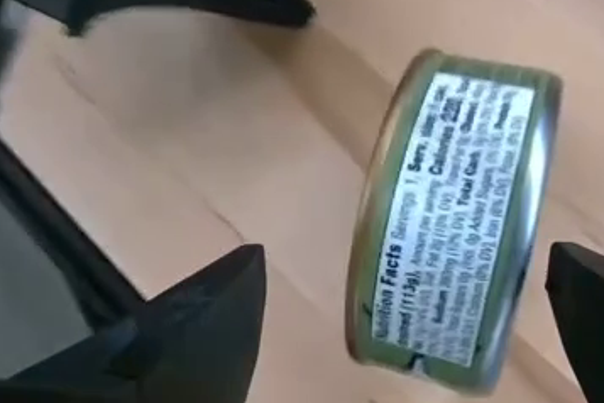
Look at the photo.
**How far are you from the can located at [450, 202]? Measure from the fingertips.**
About 0.016 m straight-line.

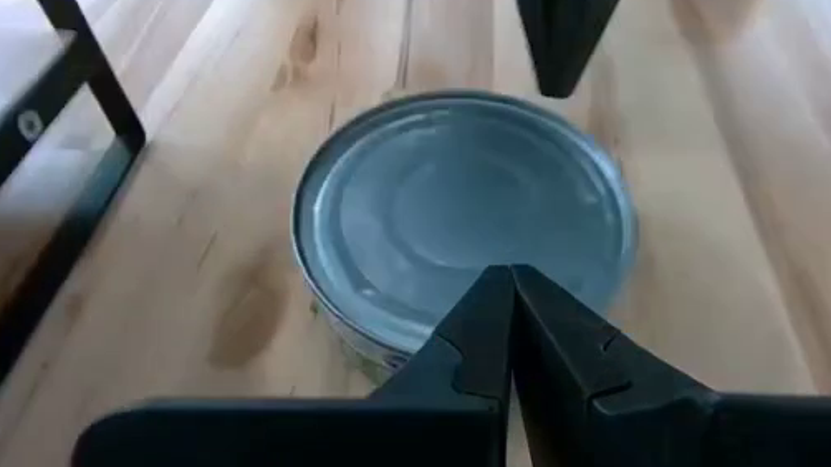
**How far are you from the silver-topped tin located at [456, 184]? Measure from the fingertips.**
About 0.039 m straight-line.

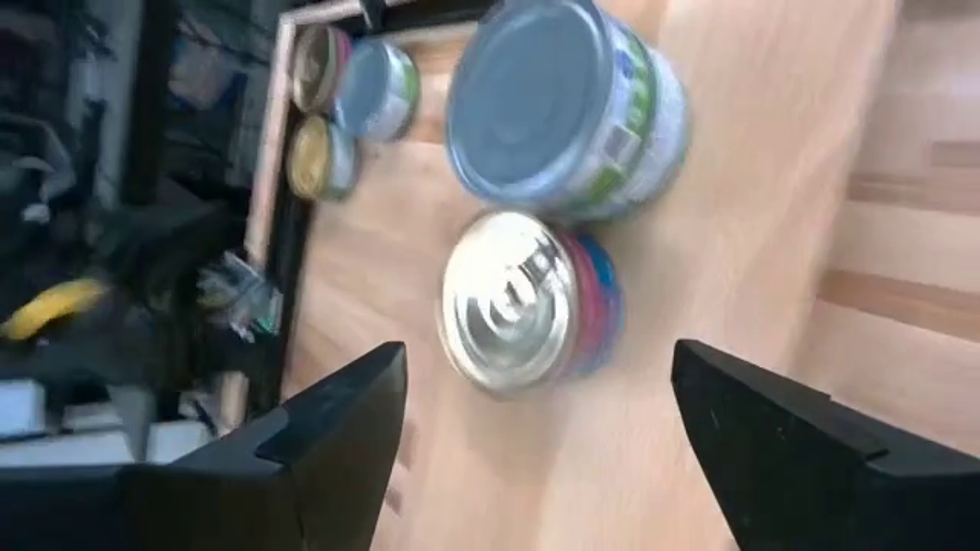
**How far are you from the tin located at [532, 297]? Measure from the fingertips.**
About 0.106 m straight-line.

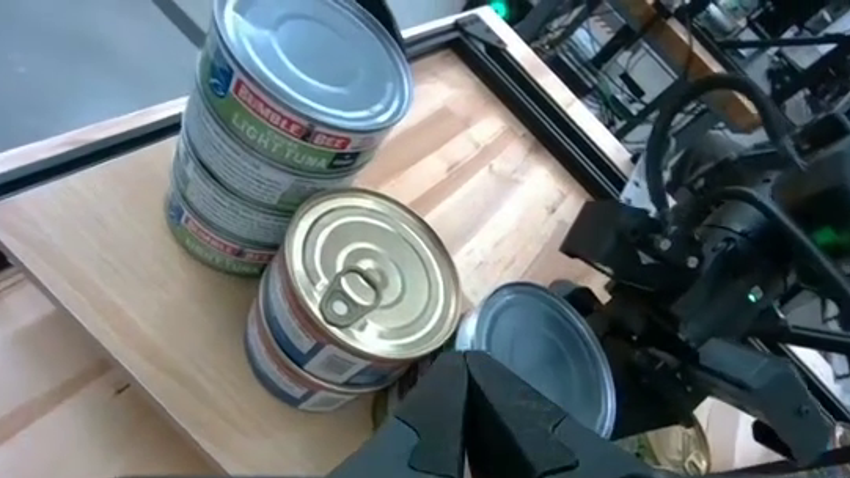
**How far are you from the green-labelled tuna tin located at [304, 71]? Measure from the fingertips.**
About 0.148 m straight-line.

